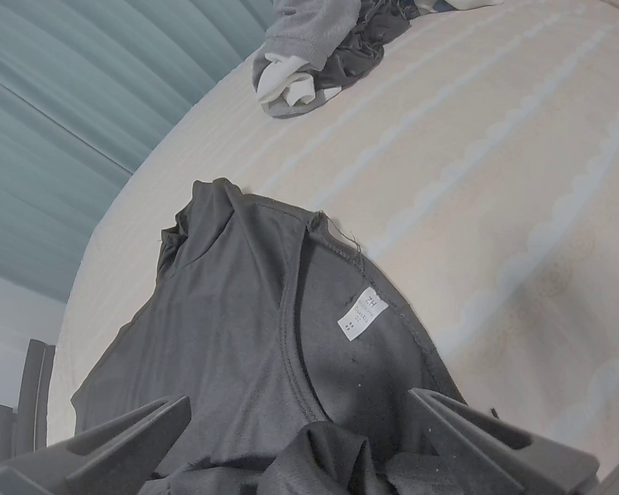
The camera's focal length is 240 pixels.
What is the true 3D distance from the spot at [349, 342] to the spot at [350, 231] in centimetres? About 8.2cm
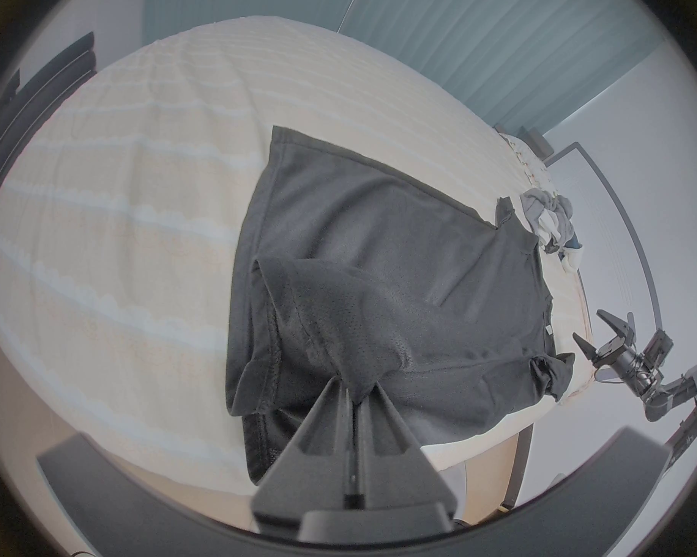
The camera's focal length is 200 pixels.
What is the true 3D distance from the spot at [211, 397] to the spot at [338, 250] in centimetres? About 14.3cm
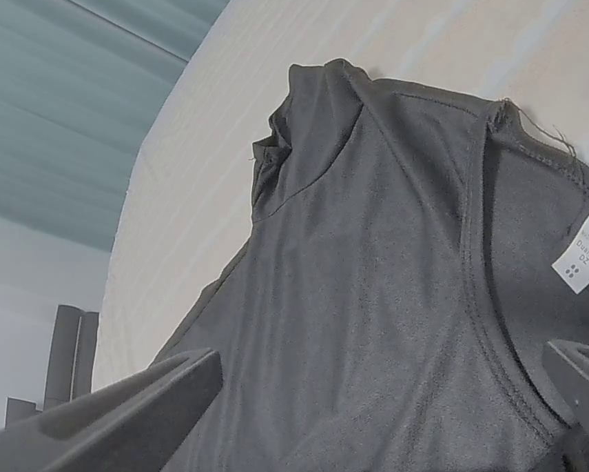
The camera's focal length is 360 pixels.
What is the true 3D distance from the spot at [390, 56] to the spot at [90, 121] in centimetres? About 196.9cm
